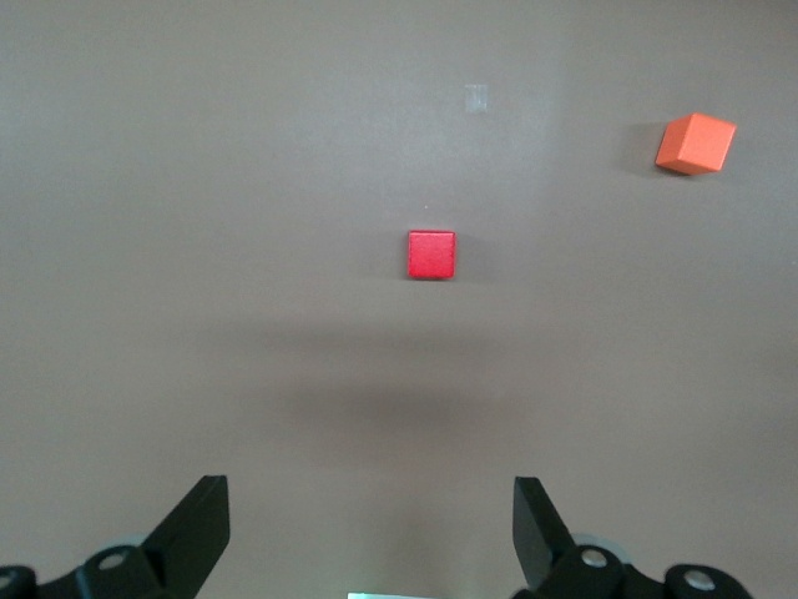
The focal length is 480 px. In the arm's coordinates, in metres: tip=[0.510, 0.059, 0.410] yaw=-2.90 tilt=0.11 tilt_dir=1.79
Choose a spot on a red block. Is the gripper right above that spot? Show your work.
Red block: at (430, 248)
Where the gripper would land: (395, 286)
Error right in the picture ≈ 0.041 m
Error up in the picture ≈ 0.048 m
Picture right, in the arm's axes = (cos(yaw), sin(yaw)) = (cos(-2.90), sin(-2.90)) = (-0.971, -0.239)
Picture up, in the arm's axes = (-sin(yaw), cos(yaw)) = (0.239, -0.971)
Move = error right × picture right + error up × picture up = 0.041 × (-0.971, -0.239) + 0.048 × (0.239, -0.971) = (-0.028, -0.056) m
Goal = tip + move = (0.510, 0.059) + (-0.028, -0.056) = (0.482, 0.003) m
Distance to move = √((-0.028)² + (-0.056)²) = 0.063 m
Lined up (within 0.02 m)? 0.063 ≥ 0.02, so no
